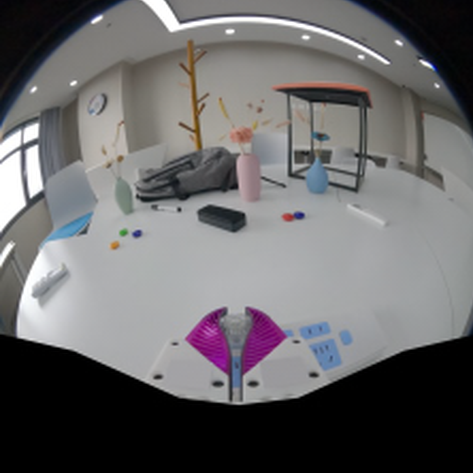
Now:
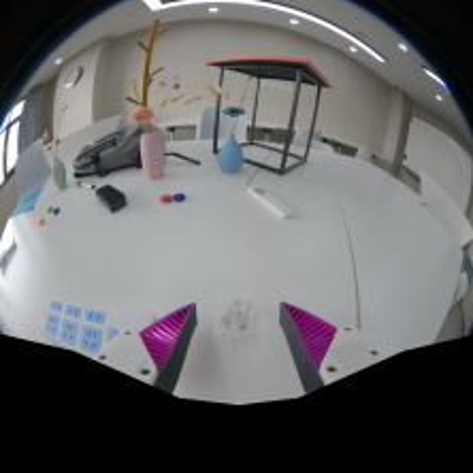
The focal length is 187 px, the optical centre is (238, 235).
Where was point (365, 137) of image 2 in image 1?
[389, 145]
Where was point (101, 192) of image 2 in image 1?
[208, 212]
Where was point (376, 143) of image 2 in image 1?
[399, 149]
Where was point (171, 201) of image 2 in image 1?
[293, 219]
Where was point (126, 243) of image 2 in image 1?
[278, 259]
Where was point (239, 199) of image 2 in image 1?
[345, 214]
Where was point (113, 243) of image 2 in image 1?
[262, 260]
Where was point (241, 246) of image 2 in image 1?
[373, 249]
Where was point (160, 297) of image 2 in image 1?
[347, 296]
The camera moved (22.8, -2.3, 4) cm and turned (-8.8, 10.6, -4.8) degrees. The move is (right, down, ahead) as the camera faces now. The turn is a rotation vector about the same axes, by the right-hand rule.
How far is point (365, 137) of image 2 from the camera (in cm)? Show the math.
Match in image 1: (389, 145)
Lens distortion: too large to triangulate
Estimated depth: about 249.3 cm
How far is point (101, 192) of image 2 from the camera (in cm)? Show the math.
Match in image 1: (208, 212)
Lens distortion: too large to triangulate
Estimated depth: about 40.5 cm
